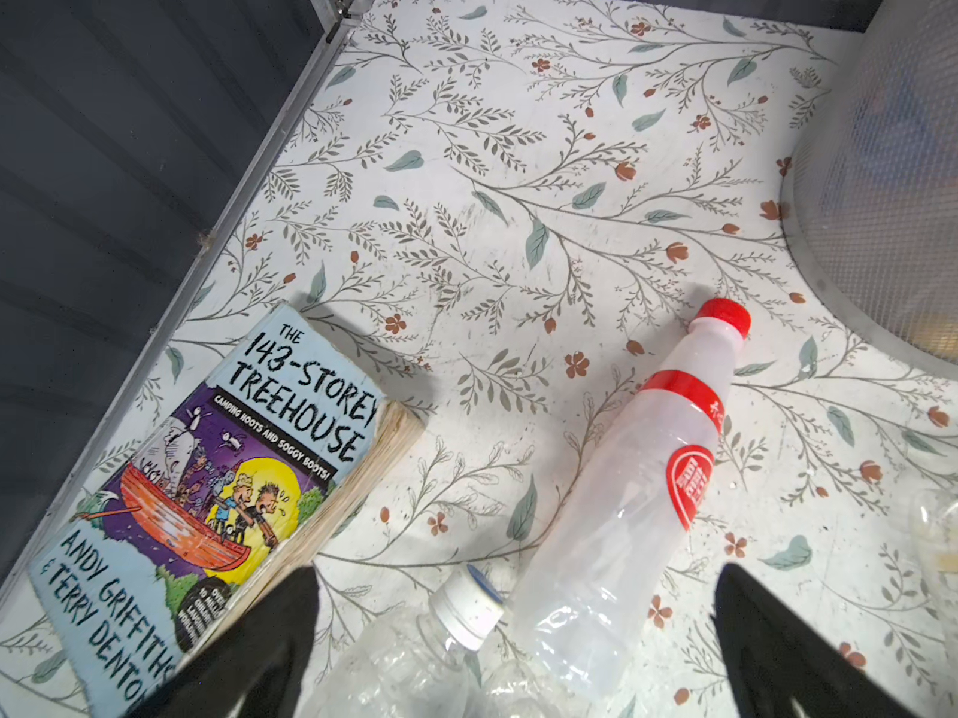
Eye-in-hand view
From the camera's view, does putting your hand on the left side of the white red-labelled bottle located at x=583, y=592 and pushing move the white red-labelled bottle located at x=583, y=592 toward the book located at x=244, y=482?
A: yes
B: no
B
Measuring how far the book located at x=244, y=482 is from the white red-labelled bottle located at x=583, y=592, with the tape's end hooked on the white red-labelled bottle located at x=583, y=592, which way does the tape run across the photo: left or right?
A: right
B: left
B
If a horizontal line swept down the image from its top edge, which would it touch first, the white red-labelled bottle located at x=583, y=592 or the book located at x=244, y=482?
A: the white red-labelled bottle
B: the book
B
